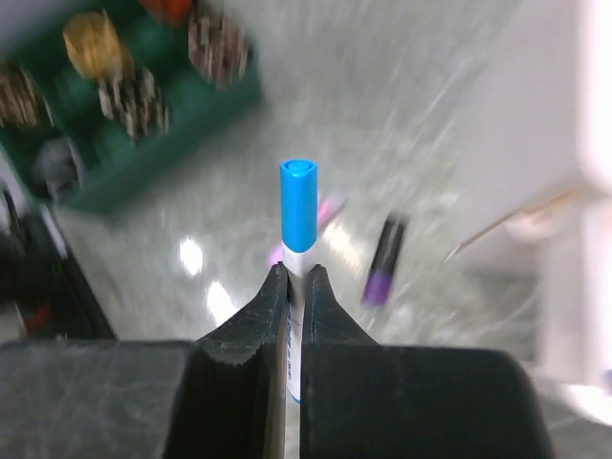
Determine whether the spot at (152, 44) is located at a distance greater than 100 cm from the camera.
Answer: No
From the camera, how far is the spot at (544, 83)?
Answer: 24.9 cm
depth from camera for the spot at (431, 156)
Answer: 45.3 cm
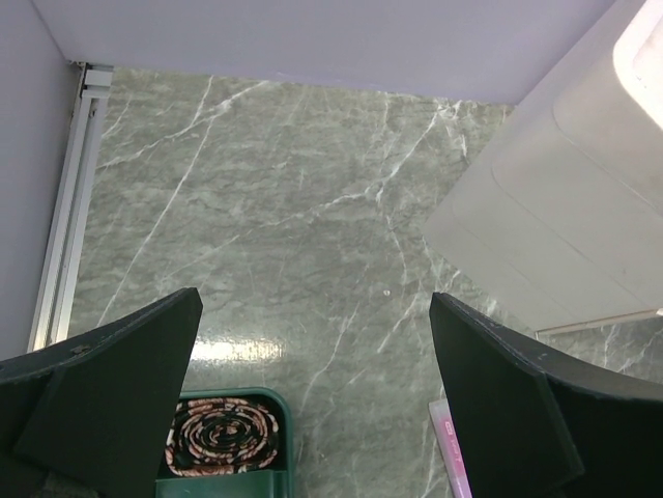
Determine whether the spot at (340, 224) is located at a distance greater than 90 cm from the camera.
Answer: No
From the camera, how far is the spot at (96, 286)?
Answer: 40.7 cm
depth from camera for the spot at (366, 155)
Answer: 50.6 cm
